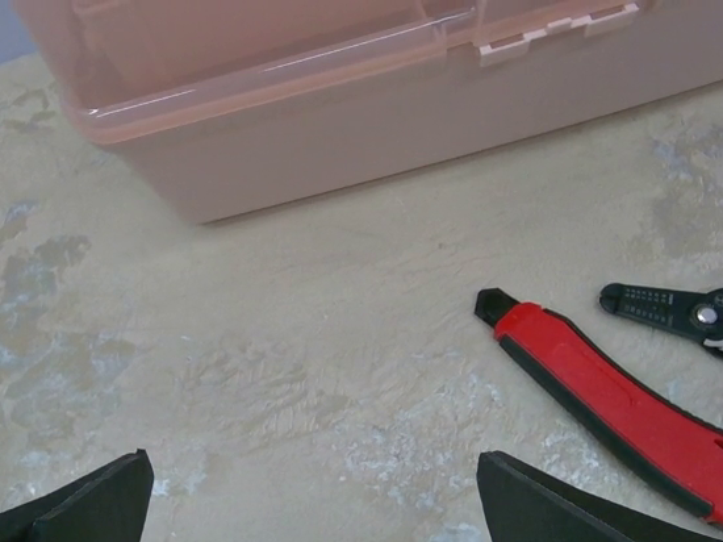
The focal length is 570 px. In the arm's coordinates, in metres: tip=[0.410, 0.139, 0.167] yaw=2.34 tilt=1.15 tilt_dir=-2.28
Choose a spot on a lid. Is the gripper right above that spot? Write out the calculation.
Lid: pixel (163, 65)
Where the gripper would land: (371, 514)
Offset right in the image ≈ -0.069 m
Offset up in the image ≈ 0.174 m
Image right, in the arm's axes = (cos(yaw), sin(yaw)) = (cos(2.34), sin(2.34)) = (-0.696, 0.718)
Image up, in the arm's axes = (-sin(yaw), cos(yaw)) = (-0.718, -0.696)
Move = offset right × image right + offset up × image up = -0.069 × (-0.696, 0.718) + 0.174 × (-0.718, -0.696) = (-0.077, -0.171) m
Goal = tip + move = (0.410, 0.139) + (-0.077, -0.171) = (0.333, -0.032) m
Length of the move = √((-0.077)² + (-0.171)²) = 0.188 m
Lined up (within 0.02 m)? 0.188 ≥ 0.02, so no
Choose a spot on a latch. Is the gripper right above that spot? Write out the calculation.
Latch: pixel (500, 51)
Where the gripper would land: (371, 514)
Offset right in the image ≈ 0.073 m
Offset up in the image ≈ 0.174 m
Image right, in the arm's axes = (cos(yaw), sin(yaw)) = (cos(2.34), sin(2.34)) = (-0.696, 0.718)
Image up, in the arm's axes = (-sin(yaw), cos(yaw)) = (-0.718, -0.696)
Move = offset right × image right + offset up × image up = 0.073 × (-0.696, 0.718) + 0.174 × (-0.718, -0.696) = (-0.176, -0.069) m
Goal = tip + move = (0.410, 0.139) + (-0.176, -0.069) = (0.234, 0.070) m
Length of the move = √((-0.176)² + (-0.069)²) = 0.189 m
Lined up (within 0.02 m)? 0.189 ≥ 0.02, so no
